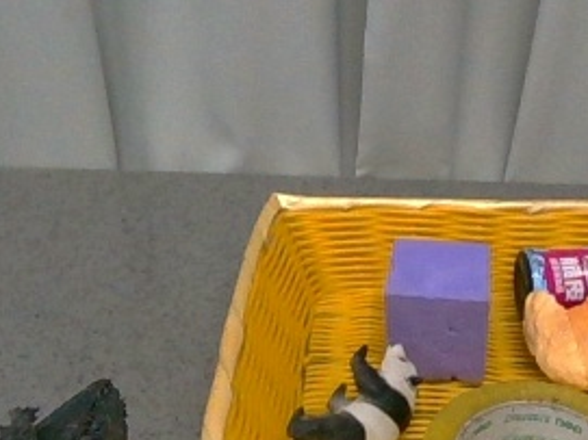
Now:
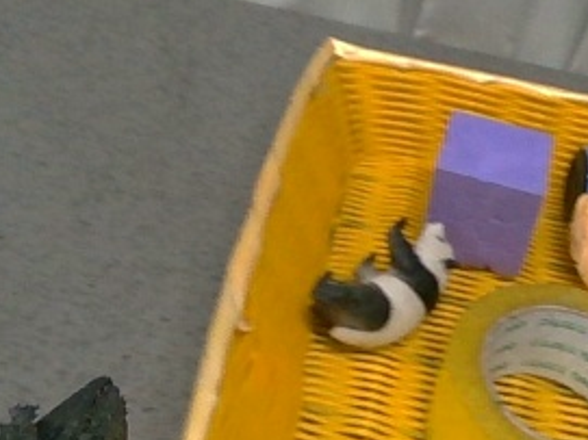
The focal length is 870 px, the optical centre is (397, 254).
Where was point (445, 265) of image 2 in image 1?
[411, 382]
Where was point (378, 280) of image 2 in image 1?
[350, 408]
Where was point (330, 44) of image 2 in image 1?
[275, 199]
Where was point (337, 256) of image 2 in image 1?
[309, 393]
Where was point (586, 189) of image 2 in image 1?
[532, 287]
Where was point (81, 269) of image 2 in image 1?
out of view
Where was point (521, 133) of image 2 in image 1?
[461, 247]
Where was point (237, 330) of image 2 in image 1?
out of view
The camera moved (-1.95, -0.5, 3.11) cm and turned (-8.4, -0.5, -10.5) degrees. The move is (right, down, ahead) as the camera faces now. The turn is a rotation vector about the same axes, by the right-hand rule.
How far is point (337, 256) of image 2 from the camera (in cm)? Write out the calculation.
Same point in image 1: (309, 393)
Lens distortion: small
Without the rotation = (309, 393) rotated by (8.4, 0.5, 10.5) degrees = (306, 248)
Parallax in x = 306 - 337 = -31 px
Pixels from centre = 306 - 397 = -91 px
Depth = (focal length * move right - pixels from centre * move ahead) / parallax = (870 * (-1.95) - (-91) * 3.11) / (-31) = (-1696.5 - (-283.01)) / (-31) = -1413.49 / (-31) = 45.6 cm
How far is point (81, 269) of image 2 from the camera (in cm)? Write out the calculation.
Same point in image 1: out of view, so can't triangulate
Depth: about 43.5 cm
